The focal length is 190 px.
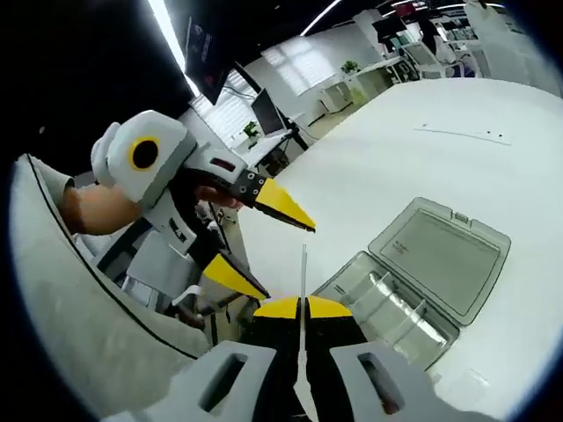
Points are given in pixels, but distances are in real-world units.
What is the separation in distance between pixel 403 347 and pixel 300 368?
136mm

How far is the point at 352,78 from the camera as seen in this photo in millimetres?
2875

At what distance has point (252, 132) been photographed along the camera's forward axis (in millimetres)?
2531

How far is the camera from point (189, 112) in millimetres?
3158

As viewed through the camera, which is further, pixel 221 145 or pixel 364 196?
pixel 221 145

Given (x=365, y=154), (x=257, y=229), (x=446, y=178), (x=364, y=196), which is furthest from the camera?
(x=257, y=229)

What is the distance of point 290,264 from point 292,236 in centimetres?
8.1

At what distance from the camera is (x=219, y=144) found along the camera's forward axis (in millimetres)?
3656

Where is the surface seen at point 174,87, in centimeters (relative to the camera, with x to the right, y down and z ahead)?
(-239.3, -249.2, 242.9)

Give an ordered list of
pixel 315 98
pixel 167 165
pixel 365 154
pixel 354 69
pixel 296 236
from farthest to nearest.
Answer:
pixel 315 98 → pixel 354 69 → pixel 365 154 → pixel 296 236 → pixel 167 165

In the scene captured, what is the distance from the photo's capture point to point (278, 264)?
377mm

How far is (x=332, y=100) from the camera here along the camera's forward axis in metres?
3.77

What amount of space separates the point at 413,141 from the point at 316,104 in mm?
4559

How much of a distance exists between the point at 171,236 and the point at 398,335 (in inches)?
9.38

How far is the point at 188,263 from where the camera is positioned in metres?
1.09

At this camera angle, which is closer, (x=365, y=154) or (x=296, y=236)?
(x=296, y=236)

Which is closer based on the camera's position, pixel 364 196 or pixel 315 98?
pixel 364 196

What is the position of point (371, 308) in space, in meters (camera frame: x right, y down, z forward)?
(0.096, 0.119, 0.198)

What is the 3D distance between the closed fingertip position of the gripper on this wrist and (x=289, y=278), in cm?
21.3

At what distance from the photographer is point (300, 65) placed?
11.578 feet

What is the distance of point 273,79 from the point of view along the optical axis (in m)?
3.54

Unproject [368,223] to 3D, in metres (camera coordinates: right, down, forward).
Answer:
(0.126, 0.018, 0.307)

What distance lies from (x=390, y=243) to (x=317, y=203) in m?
0.25

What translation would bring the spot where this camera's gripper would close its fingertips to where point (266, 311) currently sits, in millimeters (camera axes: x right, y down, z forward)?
(-26, -6, -45)

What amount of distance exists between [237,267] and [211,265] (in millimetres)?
19

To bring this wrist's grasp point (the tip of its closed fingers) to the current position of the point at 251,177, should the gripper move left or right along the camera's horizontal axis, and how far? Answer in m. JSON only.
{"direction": "left", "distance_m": 0.045}

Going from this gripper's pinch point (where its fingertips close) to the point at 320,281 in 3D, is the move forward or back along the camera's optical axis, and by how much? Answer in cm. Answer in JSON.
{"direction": "forward", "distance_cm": 15.4}
